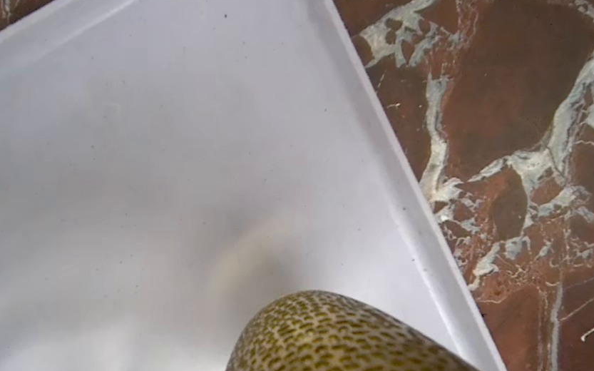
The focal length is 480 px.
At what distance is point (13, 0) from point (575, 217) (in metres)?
0.253

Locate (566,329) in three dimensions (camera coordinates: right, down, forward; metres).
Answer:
(0.122, 0.064, 0.241)

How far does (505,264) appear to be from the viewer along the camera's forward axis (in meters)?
0.232

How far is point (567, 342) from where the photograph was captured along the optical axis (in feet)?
0.792

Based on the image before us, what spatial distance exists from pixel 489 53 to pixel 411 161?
0.182ft

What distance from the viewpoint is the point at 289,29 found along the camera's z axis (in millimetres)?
200

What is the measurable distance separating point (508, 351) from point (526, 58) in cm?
12.2

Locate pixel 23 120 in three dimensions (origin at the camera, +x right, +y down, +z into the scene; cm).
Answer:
(-10.2, -2.3, 16.8)

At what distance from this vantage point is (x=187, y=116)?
7.37 inches

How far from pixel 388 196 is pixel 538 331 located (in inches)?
3.78

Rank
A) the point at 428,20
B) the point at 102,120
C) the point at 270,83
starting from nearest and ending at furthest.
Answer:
the point at 102,120 → the point at 270,83 → the point at 428,20

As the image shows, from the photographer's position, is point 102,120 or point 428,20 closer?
point 102,120

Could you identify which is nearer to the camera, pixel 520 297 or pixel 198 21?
pixel 198 21

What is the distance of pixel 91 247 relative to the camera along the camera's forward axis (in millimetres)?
174

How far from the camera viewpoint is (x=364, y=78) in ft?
0.646

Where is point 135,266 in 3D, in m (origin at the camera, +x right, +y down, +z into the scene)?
(-0.064, 0.030, 0.179)

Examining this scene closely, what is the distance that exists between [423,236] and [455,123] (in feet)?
0.162

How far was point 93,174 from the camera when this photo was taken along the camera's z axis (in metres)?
0.175

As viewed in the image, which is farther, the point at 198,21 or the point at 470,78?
the point at 470,78

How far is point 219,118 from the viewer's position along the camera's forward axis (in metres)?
0.191

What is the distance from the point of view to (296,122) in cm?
20.1

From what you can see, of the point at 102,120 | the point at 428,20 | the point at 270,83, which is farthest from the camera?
the point at 428,20

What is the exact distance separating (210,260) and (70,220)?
56 mm
